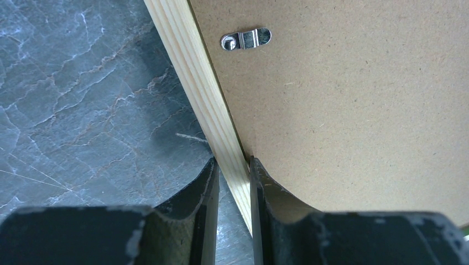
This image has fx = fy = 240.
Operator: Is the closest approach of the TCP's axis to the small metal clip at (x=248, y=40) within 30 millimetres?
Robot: No
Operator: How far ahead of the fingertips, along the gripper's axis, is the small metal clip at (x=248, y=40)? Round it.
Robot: 3 centimetres
